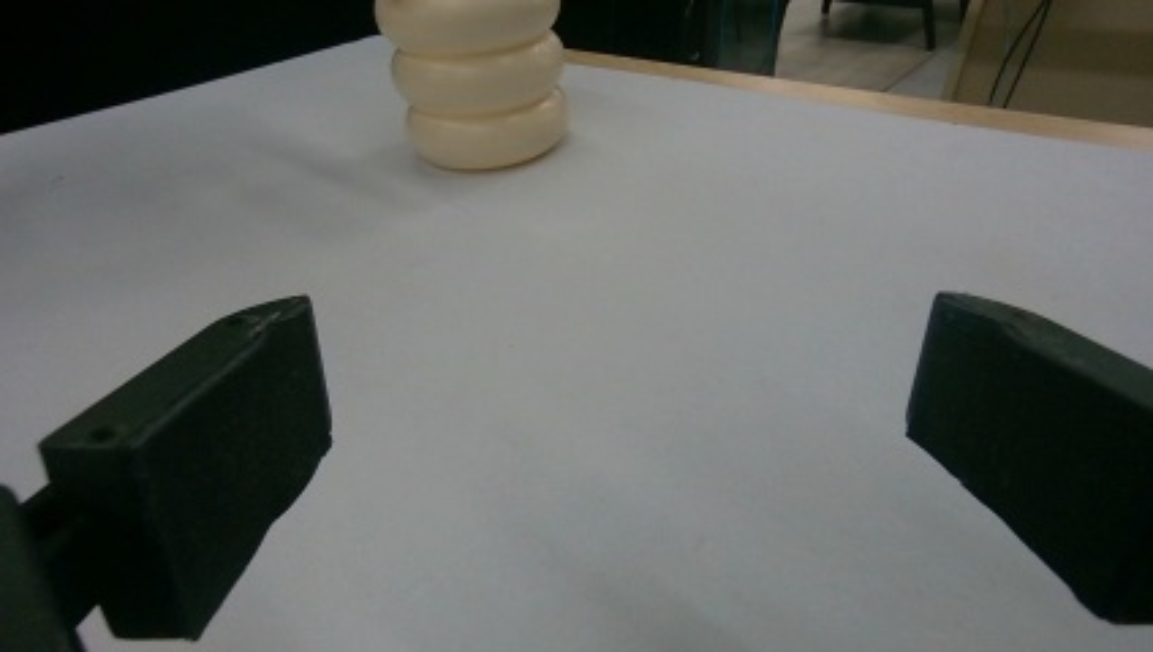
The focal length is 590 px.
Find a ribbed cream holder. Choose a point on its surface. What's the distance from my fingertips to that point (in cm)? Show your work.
Where the fingertips would meet: at (622, 360), depth ≈ 11.2 cm
Ribbed cream holder: at (477, 82), depth ≈ 31.6 cm
Ahead = object depth - fingertip depth = 31.6 - 11.2 = 20.4 cm
Right of the fingertips ≈ -6.1 cm
Down from the fingertips ≈ -13.7 cm
Distance = √(ahead² + right² + down²) = √(20.4² + (-6.1)² + (-13.7)²) = 25.3 cm
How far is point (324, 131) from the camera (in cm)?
43.5
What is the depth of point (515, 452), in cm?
18.3
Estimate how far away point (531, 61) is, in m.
0.323
